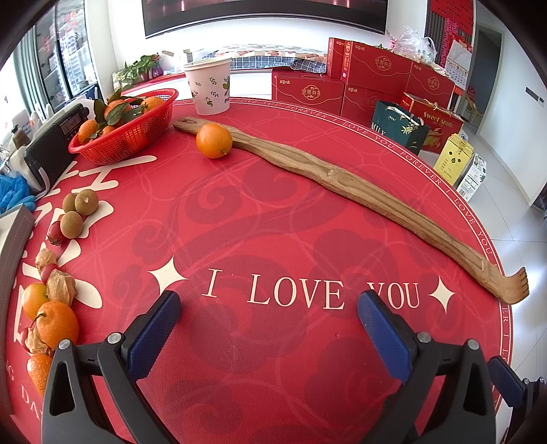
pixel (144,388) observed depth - 8 cm
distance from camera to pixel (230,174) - 18 cm
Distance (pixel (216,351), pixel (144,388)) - 5 cm
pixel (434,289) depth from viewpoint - 11 cm
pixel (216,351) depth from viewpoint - 10 cm
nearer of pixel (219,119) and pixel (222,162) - pixel (222,162)
